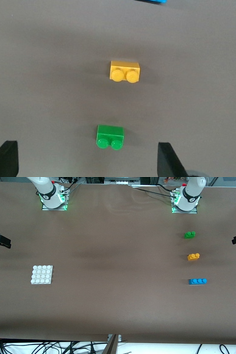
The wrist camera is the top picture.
offset to the yellow block near x=124, y=72, gripper frame: right by 5.4 cm, up by 0.2 cm and forward by 33.5 cm
side shift to align with the green two-stud brick near x=110, y=136: right by 2.6 cm
